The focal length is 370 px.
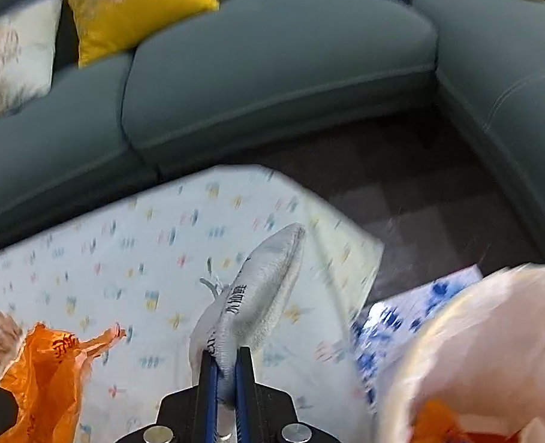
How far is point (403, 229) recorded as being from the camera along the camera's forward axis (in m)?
0.836

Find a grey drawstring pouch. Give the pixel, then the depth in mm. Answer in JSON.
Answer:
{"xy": [260, 282], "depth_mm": 130}

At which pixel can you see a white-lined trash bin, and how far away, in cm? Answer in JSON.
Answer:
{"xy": [542, 324], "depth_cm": 24.9}

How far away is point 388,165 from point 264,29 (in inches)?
18.70

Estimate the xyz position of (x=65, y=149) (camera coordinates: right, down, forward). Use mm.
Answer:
(-442, -170, 711)

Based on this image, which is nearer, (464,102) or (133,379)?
(133,379)

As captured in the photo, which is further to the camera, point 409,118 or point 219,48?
point 409,118

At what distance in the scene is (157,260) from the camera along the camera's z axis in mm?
340

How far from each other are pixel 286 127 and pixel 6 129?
2.387 ft

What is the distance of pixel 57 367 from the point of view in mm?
133

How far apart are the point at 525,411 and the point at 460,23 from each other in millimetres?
725

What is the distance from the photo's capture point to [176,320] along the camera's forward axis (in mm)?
293

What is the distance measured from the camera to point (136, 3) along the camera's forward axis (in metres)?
0.839

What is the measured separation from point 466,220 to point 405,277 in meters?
0.227

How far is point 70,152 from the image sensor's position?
0.712 metres

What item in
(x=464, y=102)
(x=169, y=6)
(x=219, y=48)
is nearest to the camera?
(x=464, y=102)

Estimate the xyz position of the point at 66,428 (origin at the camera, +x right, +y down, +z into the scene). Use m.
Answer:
(-0.084, 0.083, 0.118)

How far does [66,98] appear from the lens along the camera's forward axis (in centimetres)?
78.7

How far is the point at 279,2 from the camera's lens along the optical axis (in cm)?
81.2
